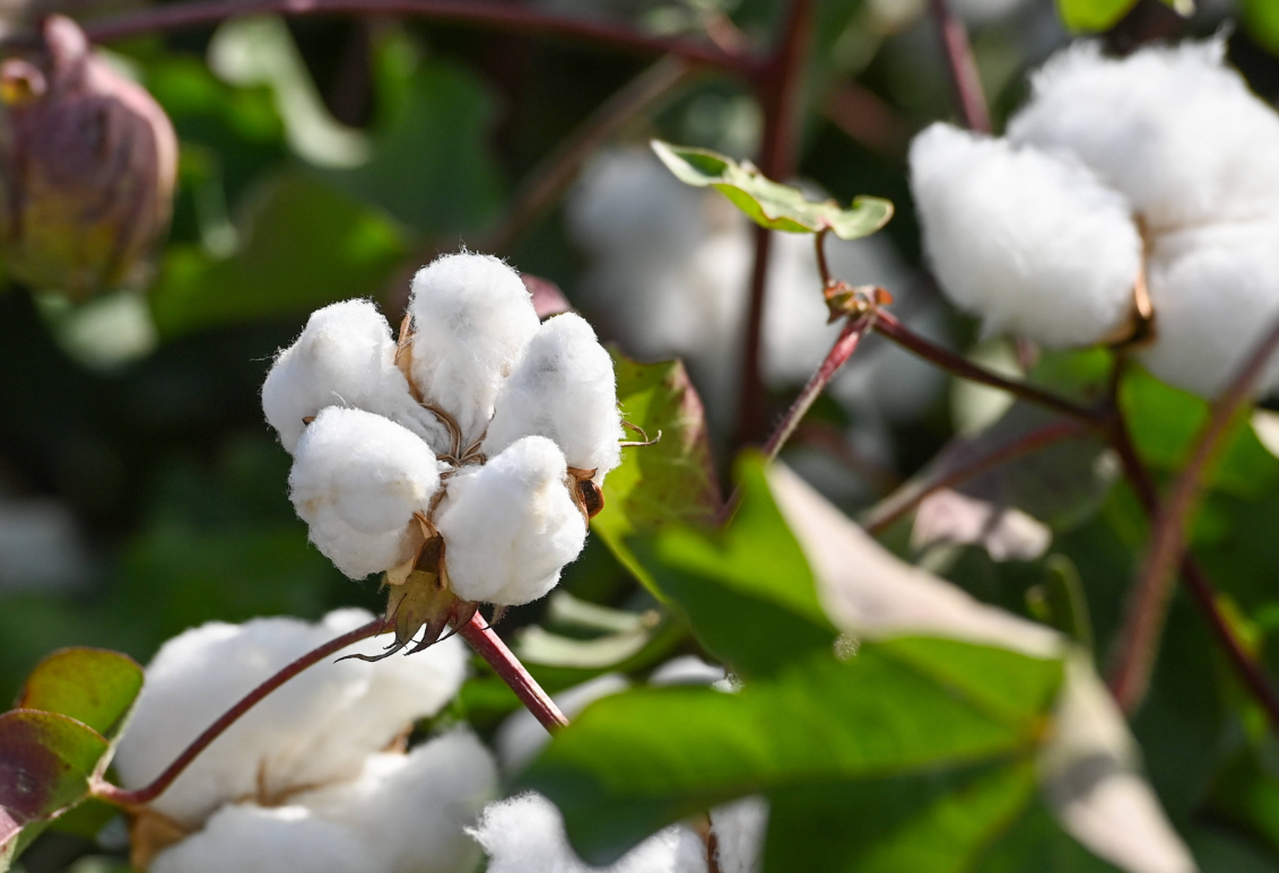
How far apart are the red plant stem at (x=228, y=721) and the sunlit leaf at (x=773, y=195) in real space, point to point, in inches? Estimated: 6.2in.
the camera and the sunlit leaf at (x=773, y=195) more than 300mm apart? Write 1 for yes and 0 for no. 1
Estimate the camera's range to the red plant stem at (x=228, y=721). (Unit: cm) It's roughly 40.6cm from the lens.
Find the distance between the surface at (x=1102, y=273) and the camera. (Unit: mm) About 466mm from the camera.
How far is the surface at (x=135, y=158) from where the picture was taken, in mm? About 597mm from the camera.
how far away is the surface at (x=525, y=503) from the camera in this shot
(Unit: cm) 36.5cm, roughly.
